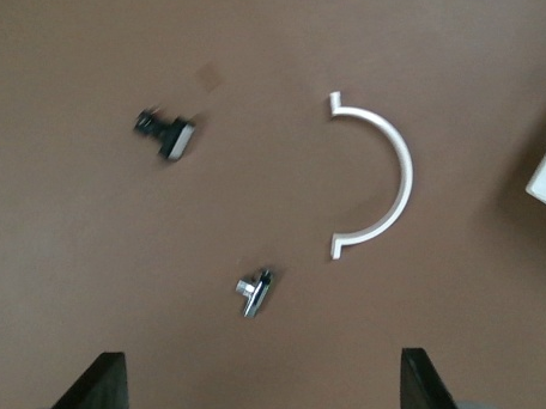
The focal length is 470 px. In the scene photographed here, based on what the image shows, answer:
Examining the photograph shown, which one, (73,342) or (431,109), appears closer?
(431,109)

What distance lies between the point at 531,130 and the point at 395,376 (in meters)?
0.341

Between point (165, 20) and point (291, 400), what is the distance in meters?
0.484

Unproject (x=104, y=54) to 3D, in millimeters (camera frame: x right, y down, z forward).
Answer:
(-199, -178, 551)

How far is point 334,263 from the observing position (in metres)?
0.563

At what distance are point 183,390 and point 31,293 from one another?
0.221 meters

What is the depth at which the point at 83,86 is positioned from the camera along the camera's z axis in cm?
55.6

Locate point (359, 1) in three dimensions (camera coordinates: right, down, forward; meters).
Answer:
(0.102, -0.240, 0.532)

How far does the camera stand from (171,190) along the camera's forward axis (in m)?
0.563

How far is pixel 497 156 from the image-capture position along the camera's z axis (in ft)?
1.779

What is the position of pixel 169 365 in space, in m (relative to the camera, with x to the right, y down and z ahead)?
(-0.127, 0.198, 0.584)

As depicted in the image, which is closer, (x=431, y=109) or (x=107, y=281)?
(x=431, y=109)

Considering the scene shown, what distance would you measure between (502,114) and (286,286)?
1.090 ft

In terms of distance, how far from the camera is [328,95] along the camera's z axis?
544mm

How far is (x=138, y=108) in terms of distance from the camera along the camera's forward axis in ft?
1.822

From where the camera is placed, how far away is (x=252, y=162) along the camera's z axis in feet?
1.823

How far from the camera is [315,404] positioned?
581mm

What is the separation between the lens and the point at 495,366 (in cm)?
56.6

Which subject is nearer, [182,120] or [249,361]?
[182,120]

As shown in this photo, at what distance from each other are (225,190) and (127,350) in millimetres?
232
